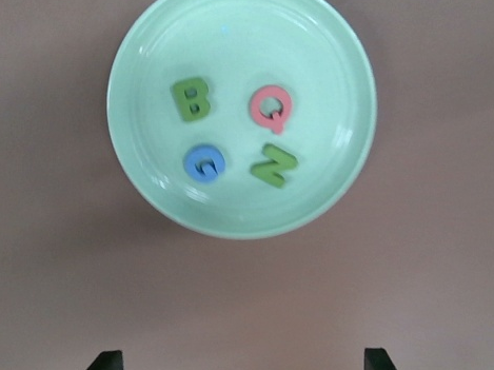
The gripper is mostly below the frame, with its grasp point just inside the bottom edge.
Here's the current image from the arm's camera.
TCP approach distance the mint green plate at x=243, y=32: 151 mm
gripper-frame vertical shift to the mint green plate: up 170 mm
fingertip-to-mint green plate lateral offset: left 7 mm
